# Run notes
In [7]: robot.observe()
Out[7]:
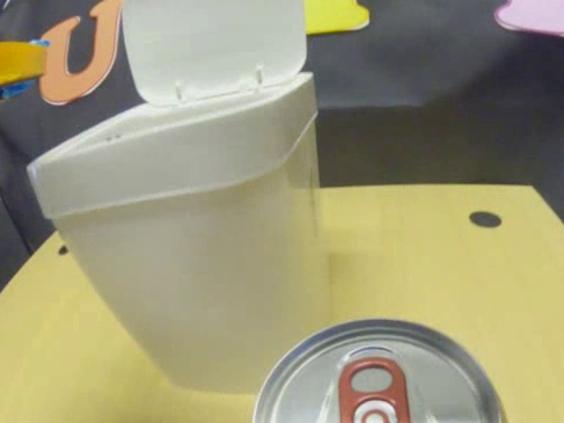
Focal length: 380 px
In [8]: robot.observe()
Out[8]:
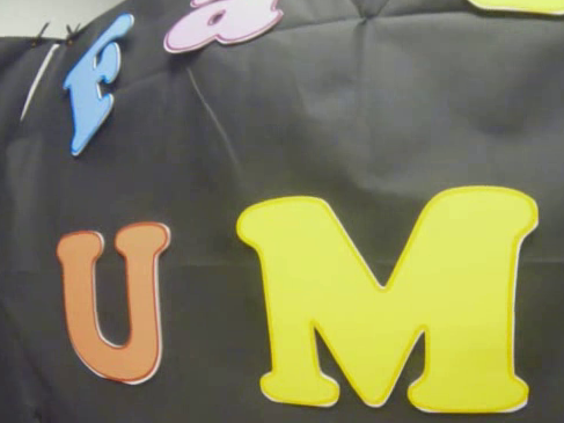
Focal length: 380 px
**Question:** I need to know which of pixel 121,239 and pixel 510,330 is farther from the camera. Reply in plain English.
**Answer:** Pixel 121,239 is further.

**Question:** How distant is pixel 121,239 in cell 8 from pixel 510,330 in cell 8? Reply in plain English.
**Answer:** About 597 mm, straight-line.

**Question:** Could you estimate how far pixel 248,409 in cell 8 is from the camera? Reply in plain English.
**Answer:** I'd estimate 447 mm.

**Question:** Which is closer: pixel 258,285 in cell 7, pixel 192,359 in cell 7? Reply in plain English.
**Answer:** Pixel 258,285 in cell 7, it seems.

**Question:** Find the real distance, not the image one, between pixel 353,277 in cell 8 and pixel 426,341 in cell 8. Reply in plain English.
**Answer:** The distance is about 118 mm.

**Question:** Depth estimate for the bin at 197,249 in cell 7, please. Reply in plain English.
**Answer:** 249 mm, roughly.

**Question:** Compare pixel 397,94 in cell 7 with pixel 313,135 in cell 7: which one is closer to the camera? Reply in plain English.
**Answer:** Pixel 313,135 in cell 7 is nearer.

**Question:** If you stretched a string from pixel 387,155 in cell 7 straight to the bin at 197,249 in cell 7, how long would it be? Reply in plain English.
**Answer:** Roughly 511 mm.

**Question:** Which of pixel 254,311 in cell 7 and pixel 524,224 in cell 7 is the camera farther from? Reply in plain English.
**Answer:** The farther one is pixel 524,224 in cell 7.

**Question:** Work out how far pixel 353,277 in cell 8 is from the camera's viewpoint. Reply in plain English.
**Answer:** Somewhere near 409 mm.

